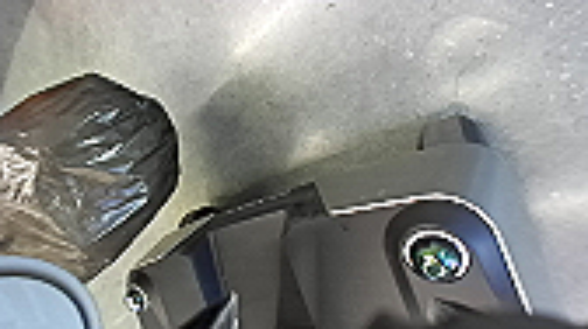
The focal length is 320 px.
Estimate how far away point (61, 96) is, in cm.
45.9
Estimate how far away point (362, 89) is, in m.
0.562
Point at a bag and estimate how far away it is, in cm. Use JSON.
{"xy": [113, 166], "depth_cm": 45.9}
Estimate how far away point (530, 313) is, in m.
0.256
